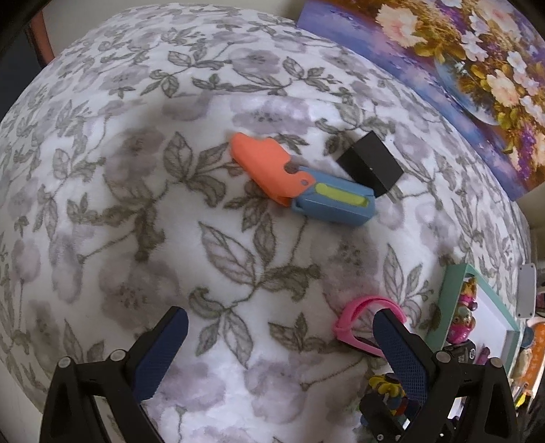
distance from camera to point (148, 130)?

0.172 meters.

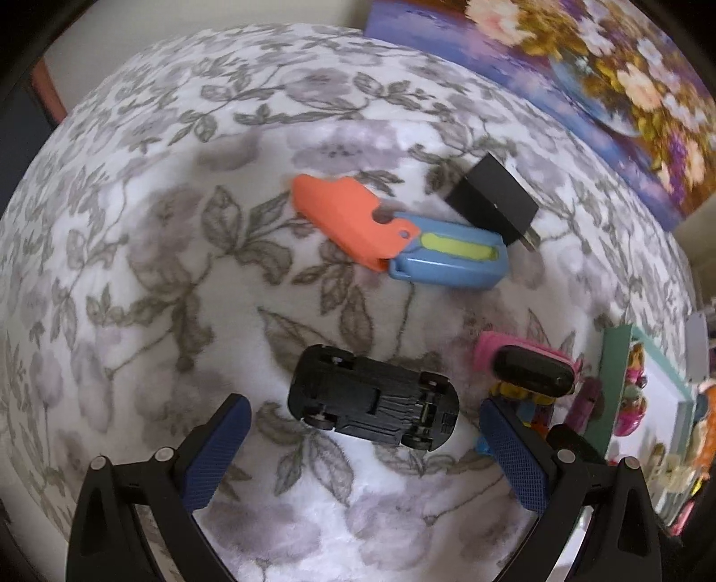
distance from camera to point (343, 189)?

0.133 meters.

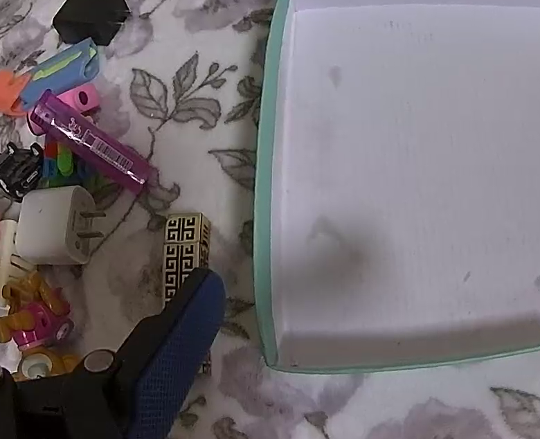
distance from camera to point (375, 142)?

0.220 meters.

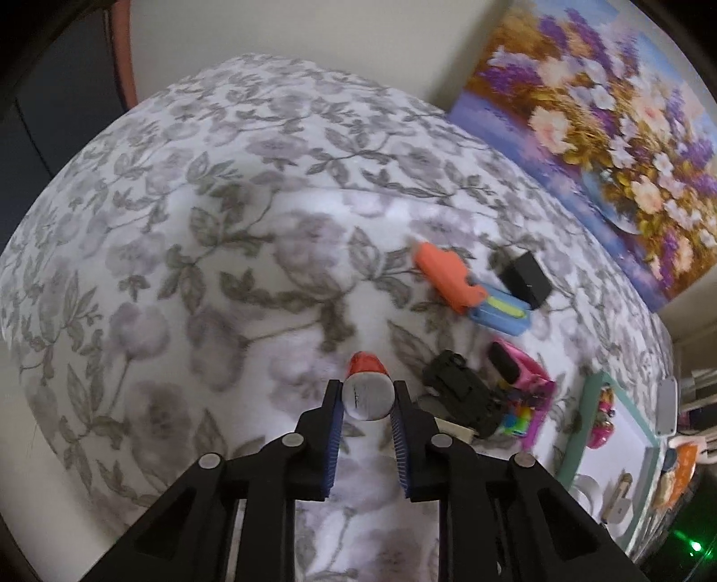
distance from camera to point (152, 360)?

0.163 meters.

